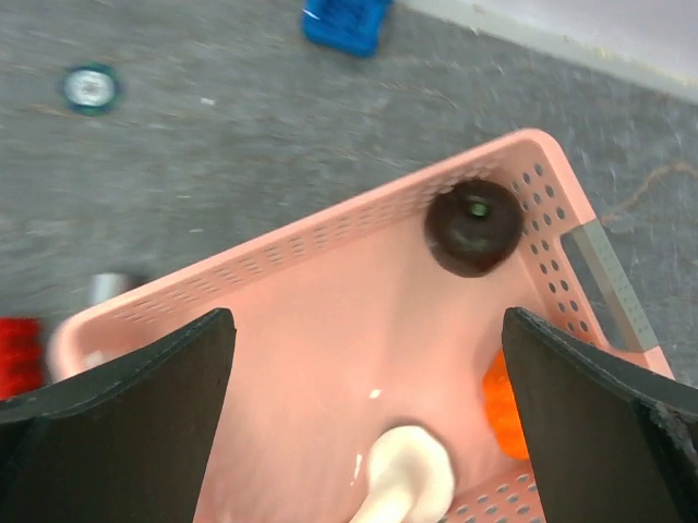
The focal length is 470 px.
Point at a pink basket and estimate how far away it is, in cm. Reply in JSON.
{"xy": [316, 327], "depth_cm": 32.8}
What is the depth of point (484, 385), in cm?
30.8
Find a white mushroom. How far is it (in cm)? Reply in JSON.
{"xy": [404, 479], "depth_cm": 29.1}
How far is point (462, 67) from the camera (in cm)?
36.8
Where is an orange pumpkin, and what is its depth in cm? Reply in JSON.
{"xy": [502, 405], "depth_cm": 29.0}
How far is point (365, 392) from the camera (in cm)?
32.4
